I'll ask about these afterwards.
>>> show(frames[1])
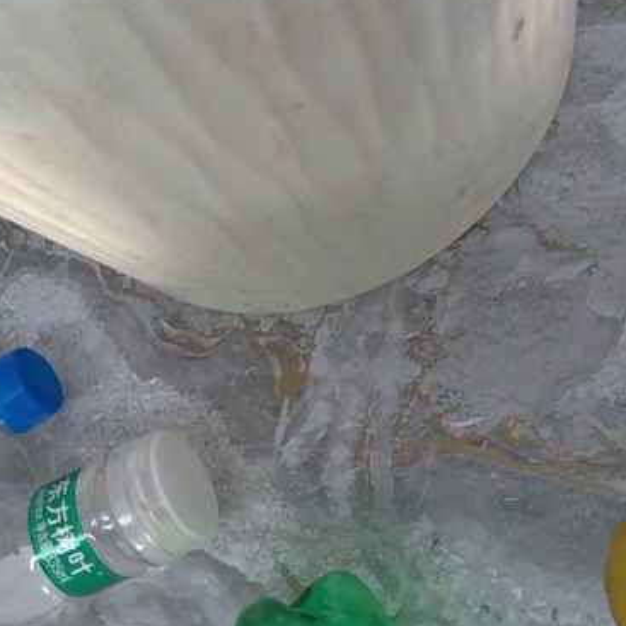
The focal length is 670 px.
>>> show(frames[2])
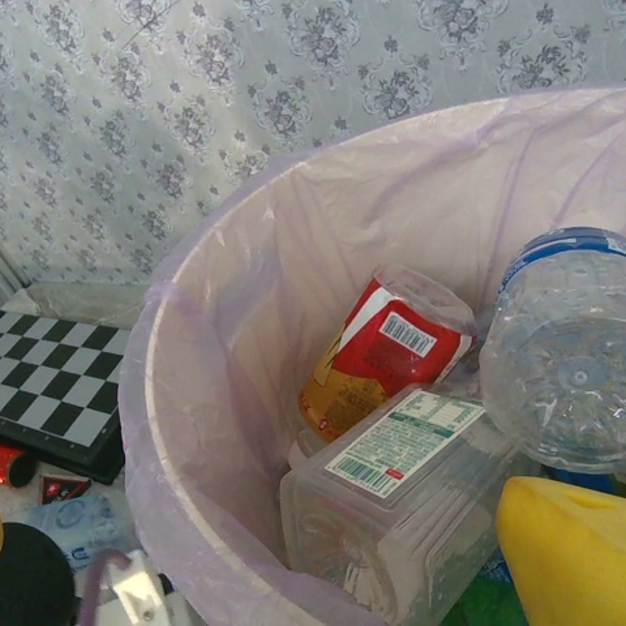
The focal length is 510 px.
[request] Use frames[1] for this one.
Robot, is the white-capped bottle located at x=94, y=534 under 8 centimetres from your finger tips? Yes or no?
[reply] No
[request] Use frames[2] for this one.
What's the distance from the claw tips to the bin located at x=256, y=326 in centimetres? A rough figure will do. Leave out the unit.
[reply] 18
